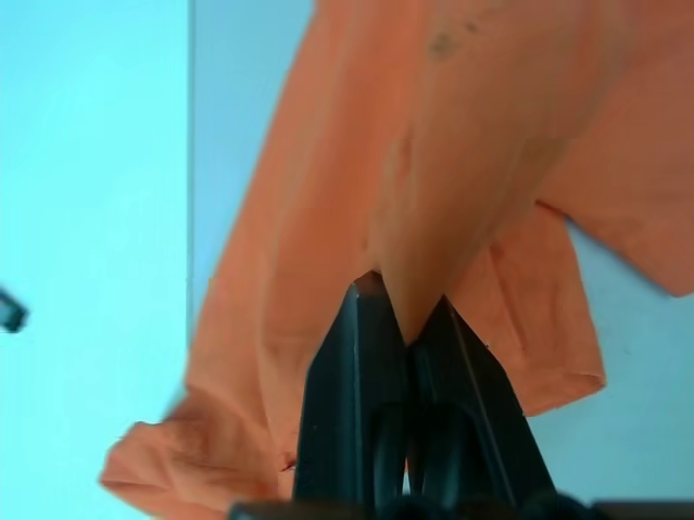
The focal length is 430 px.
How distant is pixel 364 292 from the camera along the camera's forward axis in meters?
0.07

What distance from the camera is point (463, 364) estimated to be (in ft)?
0.22

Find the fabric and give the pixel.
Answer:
[433,163]

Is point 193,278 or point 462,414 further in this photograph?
point 193,278

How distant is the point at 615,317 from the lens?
0.521 ft

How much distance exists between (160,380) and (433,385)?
0.20m

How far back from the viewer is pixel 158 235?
9.31 inches

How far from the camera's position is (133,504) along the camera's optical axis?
19.8cm

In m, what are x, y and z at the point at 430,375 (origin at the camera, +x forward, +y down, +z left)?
(0.065, 0.018, -0.013)

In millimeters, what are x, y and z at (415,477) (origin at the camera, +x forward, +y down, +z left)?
(70, 36, -11)

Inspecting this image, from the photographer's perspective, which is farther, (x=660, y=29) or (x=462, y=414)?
(x=660, y=29)

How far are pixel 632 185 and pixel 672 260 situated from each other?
3.0 centimetres

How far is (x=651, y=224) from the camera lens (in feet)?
0.50

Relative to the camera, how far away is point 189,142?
0.785 ft

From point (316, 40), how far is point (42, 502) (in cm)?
28.0

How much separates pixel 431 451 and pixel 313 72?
0.516 feet

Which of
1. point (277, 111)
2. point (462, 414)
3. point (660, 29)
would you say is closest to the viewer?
point (462, 414)

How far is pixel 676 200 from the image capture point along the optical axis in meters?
0.15
